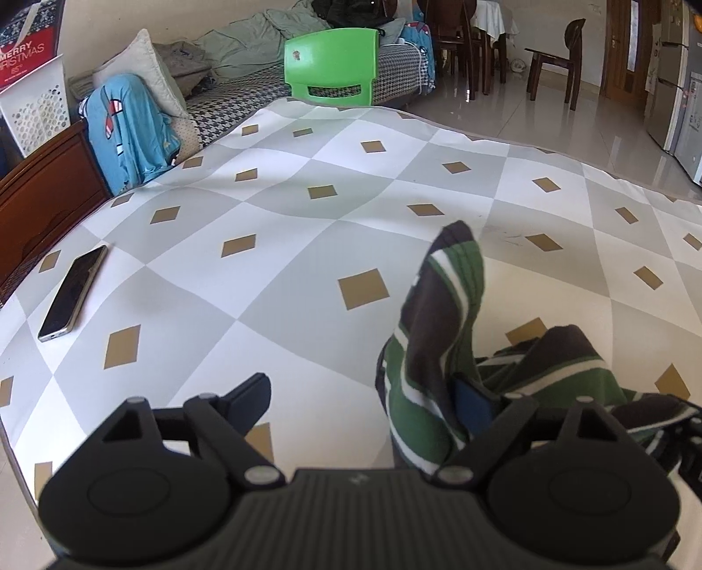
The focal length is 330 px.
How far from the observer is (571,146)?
133.7 cm

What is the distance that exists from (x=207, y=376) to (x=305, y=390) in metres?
0.09

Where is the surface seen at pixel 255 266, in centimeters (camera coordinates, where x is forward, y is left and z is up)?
(34.7, 11.4, 4.0)

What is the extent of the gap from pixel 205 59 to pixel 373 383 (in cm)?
139.9

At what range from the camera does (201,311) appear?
0.30 meters

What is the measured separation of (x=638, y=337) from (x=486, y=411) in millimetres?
278

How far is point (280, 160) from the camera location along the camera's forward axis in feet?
1.93

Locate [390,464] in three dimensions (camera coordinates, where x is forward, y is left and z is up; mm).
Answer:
(210, -23, -114)

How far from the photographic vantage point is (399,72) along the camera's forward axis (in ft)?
4.21

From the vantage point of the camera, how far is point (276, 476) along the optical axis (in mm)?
58

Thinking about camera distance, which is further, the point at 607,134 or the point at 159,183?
the point at 607,134

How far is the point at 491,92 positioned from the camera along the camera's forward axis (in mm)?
1962

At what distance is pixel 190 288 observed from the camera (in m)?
0.33

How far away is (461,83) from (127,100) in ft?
8.13

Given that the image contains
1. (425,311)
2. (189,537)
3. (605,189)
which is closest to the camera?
(189,537)

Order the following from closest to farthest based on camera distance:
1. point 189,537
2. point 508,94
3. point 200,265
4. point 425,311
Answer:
point 189,537, point 425,311, point 200,265, point 508,94

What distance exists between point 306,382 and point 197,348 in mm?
111

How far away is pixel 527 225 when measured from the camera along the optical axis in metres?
0.42

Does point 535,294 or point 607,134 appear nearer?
point 535,294

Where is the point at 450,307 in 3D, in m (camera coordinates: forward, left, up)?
(0.138, -0.040, -0.002)

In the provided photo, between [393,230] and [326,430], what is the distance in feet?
0.81

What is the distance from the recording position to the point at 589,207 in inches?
17.38

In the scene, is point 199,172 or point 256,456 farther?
point 199,172
